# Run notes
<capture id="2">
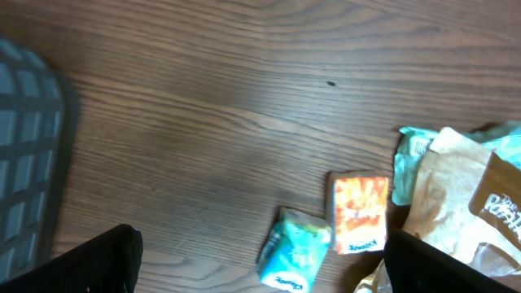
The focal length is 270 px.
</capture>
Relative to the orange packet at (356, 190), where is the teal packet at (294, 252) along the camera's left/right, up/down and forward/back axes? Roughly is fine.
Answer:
6 cm left, 6 cm down, 0 cm back.
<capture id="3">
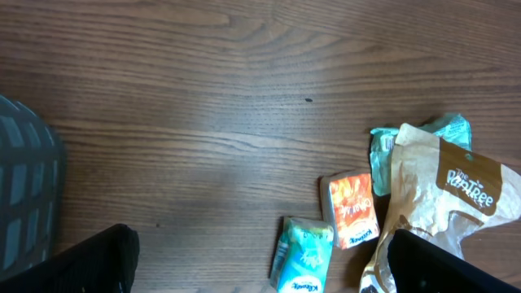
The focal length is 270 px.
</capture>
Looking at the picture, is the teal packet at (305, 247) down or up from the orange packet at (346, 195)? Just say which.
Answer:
Down.
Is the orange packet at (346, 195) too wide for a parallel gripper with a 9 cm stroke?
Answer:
No.
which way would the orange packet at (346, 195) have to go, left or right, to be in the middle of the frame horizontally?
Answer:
Left.
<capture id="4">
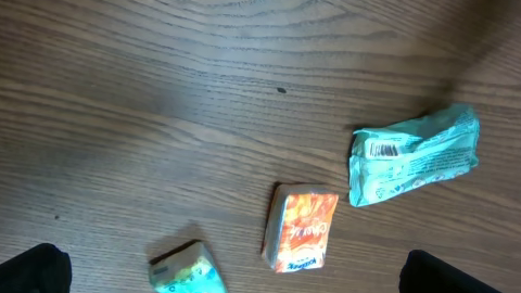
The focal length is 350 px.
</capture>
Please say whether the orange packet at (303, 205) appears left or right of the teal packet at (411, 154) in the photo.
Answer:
Left.
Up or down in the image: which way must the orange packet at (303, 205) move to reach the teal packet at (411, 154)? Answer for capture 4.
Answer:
Up.
